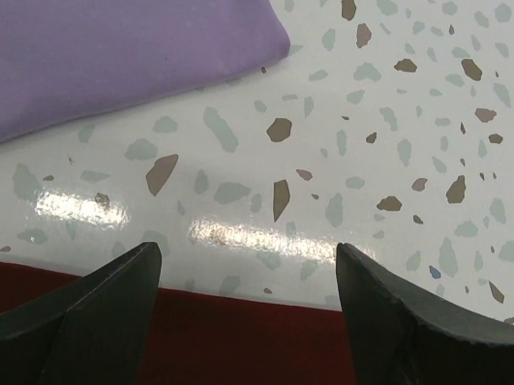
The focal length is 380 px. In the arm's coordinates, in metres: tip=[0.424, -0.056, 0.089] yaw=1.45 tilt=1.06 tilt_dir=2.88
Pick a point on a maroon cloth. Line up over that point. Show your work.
Maroon cloth: pixel (224, 357)
Where the gripper would land: (219, 255)
Gap right in the picture ≈ 0.003 m
Gap up in the picture ≈ -0.056 m
Picture right, in the arm's axes = (cos(yaw), sin(yaw)) = (cos(1.45), sin(1.45)) = (0.121, 0.993)
Picture up, in the arm's axes = (-sin(yaw), cos(yaw)) = (-0.993, 0.121)
Move = gap right × picture right + gap up × picture up = 0.003 × (0.121, 0.993) + (-0.056) × (-0.993, 0.121) = (0.056, -0.004) m
Goal = tip + move = (0.424, -0.056) + (0.056, -0.004) = (0.480, -0.060) m
Distance to move = √(0.056² + (-0.004)²) = 0.056 m
Lined up already (within 0.02 m)? 0.056 ≥ 0.02, so no
